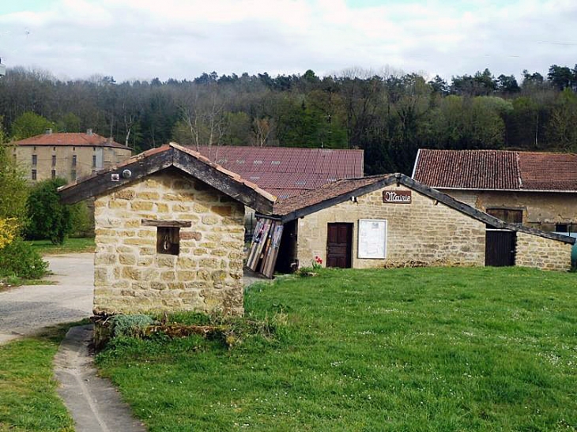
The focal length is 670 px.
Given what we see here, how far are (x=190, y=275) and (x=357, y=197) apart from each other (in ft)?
43.1

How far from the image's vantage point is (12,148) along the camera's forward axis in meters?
22.7

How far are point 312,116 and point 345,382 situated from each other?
64.9 metres

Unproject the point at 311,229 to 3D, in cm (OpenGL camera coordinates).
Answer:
(76, -45, -2256)

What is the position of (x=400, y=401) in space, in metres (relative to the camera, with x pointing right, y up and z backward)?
(1.16, -1.92, -6.91)

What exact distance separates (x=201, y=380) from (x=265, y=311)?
3.96 meters

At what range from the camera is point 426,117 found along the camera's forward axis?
71500 millimetres

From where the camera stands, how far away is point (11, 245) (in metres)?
21.9

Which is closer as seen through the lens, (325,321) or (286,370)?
(286,370)

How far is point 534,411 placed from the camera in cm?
673

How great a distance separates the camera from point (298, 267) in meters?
22.4

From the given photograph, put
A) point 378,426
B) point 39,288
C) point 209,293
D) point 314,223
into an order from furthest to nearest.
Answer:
point 314,223 → point 39,288 → point 209,293 → point 378,426

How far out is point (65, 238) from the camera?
42.0m

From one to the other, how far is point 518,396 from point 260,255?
16520 mm

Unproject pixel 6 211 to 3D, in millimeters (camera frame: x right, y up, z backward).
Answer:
(-8664, 146, -20531)

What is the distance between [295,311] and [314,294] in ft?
9.14

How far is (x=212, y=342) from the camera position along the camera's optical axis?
9320 millimetres

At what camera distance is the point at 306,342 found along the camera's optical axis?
9.51 metres

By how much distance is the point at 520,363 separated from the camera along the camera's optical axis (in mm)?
8125

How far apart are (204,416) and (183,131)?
62.7m

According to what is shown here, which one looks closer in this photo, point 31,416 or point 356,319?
point 31,416

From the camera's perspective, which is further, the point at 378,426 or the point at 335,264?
the point at 335,264

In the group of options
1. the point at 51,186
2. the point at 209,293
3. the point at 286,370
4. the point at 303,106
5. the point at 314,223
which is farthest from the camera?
the point at 303,106
